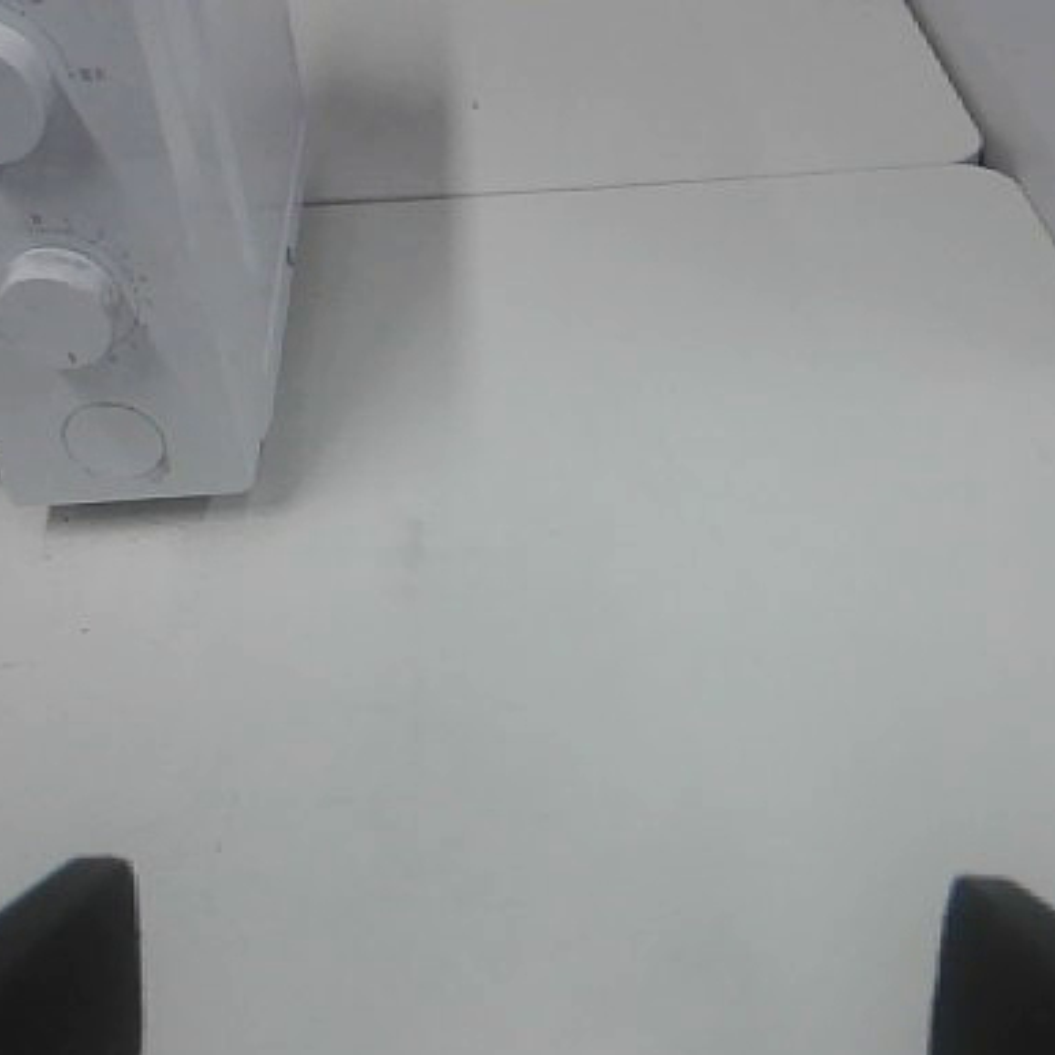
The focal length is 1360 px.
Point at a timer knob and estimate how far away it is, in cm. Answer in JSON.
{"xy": [61, 307], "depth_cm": 43.6}
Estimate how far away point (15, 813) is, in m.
0.439
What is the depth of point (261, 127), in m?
0.561
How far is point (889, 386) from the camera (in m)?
0.575
